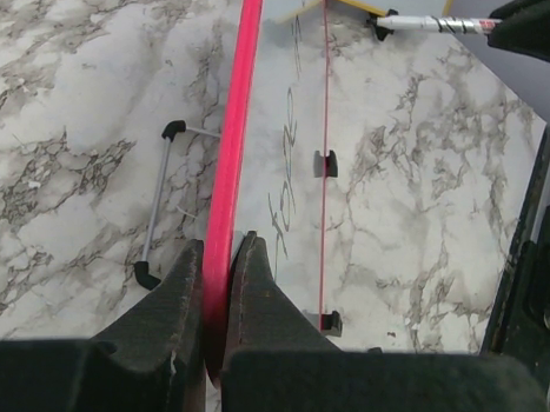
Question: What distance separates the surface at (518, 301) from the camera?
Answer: 56.6 centimeters

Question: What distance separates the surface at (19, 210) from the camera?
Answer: 35.1 centimeters

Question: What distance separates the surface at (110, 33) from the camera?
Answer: 45.7 centimeters

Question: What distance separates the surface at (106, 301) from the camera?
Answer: 35.5 centimeters

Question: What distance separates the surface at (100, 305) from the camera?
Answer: 35.2 centimeters

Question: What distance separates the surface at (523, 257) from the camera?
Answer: 61.0 centimeters

